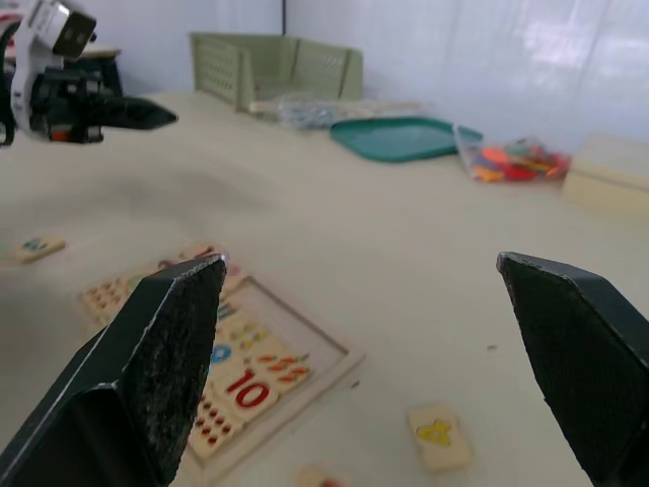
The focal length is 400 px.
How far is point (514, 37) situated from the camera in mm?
692

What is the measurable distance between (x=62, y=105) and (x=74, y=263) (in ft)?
0.447

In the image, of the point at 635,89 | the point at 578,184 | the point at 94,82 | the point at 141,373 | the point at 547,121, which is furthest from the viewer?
the point at 547,121

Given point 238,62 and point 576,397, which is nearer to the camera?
point 576,397

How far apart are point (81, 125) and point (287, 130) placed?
14.85 inches

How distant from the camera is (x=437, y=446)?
0.718ft

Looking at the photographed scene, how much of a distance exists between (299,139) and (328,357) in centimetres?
44.9

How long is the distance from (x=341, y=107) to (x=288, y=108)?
3.98 inches

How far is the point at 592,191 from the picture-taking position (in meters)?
0.473

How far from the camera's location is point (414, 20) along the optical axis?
0.800 metres

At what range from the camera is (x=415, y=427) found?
8.98 inches

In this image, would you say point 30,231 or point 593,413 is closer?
point 593,413

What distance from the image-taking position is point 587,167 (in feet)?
1.541

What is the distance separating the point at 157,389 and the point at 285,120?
66.8 cm

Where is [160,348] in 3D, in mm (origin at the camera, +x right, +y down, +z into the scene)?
(-28, 18, 67)

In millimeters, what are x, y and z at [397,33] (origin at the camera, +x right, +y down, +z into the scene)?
(156, -438, 833)

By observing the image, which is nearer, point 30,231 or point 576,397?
point 576,397

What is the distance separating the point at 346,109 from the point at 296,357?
1.851ft

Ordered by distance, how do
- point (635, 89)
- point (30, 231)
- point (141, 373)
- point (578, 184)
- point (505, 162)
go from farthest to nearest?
point (635, 89), point (505, 162), point (578, 184), point (30, 231), point (141, 373)

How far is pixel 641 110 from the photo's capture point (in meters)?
0.614

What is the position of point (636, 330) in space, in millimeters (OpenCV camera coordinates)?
(49, 14, 62)

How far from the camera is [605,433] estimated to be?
0.065m

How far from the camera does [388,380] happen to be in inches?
10.16
